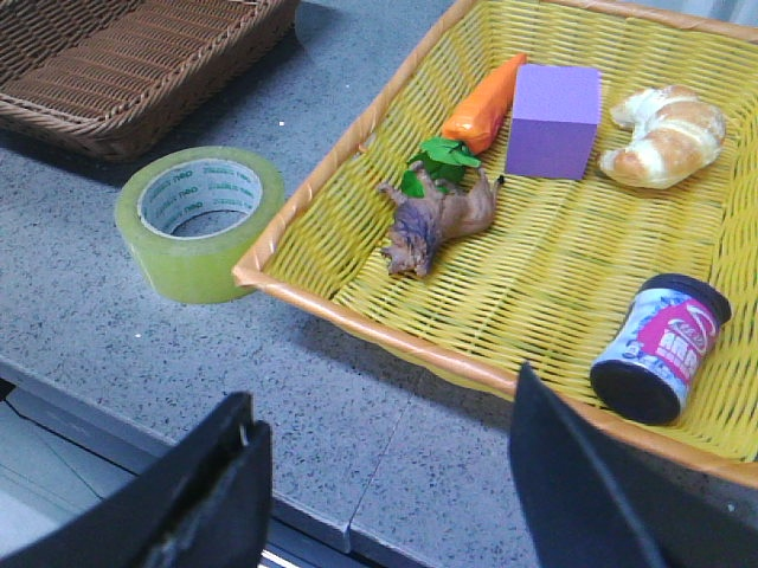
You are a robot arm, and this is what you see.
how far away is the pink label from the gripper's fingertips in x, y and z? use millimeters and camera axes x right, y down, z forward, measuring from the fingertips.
(159, 2, 195)
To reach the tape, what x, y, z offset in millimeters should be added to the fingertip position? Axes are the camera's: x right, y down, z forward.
(-137, -94, 315)
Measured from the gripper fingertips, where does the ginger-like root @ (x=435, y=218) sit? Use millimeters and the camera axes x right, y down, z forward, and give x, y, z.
(37, -67, 272)
